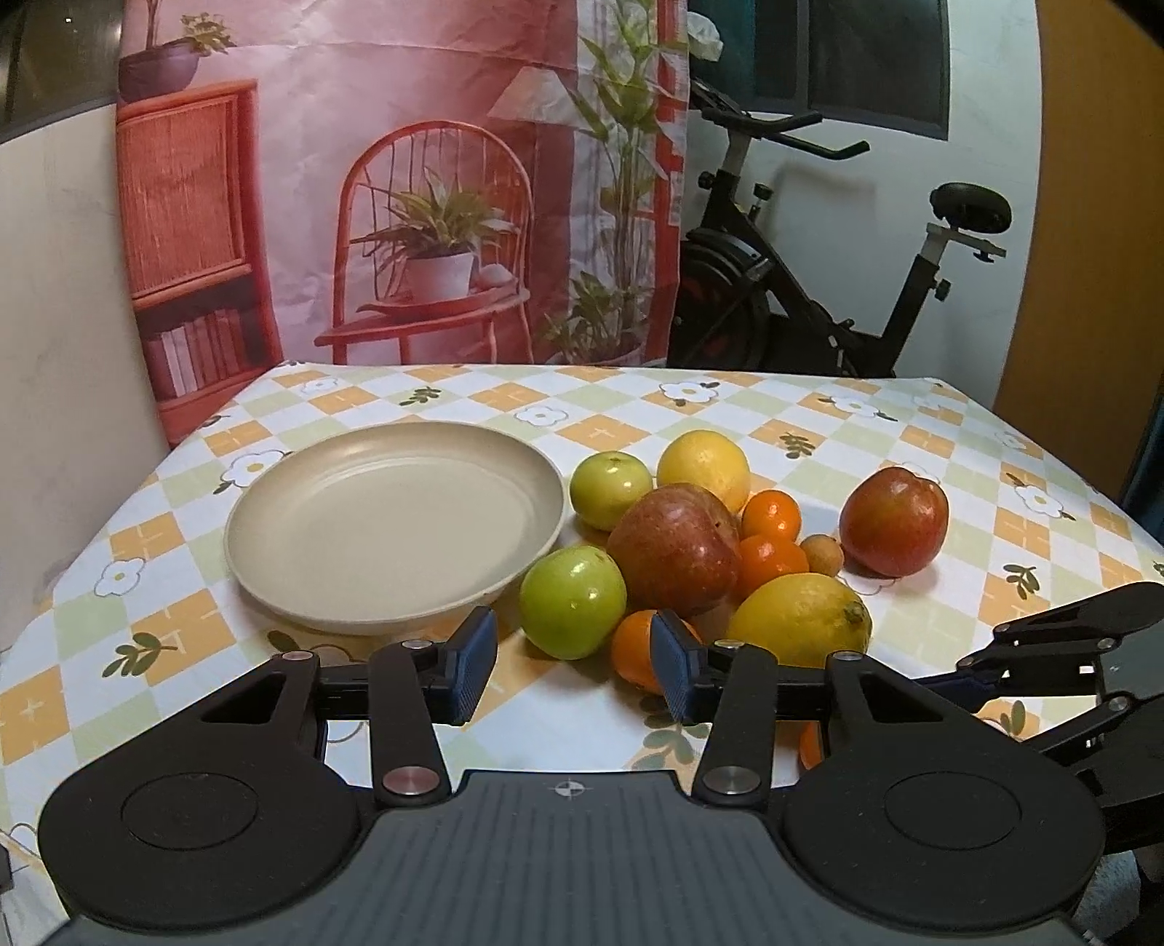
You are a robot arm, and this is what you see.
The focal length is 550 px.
Say the depth of the exercise bike. Report lengths in cm. about 141.9 cm
Which is the more faraway one, the red apple near (895, 517) or the beige plate? the beige plate
Roughly how far is the exercise bike near (725, 327) from the beige plate near (393, 527) in the actual scene? Report lengths in cm. about 132.3 cm
In three-dimensional space, how far apart are the red apple near (895, 517) and the green apple near (572, 599)? Report lengths in cm. about 18.4 cm
Edge to edge, how wide is the green apple near (572, 599)? Report lengths in cm. about 4.2 cm
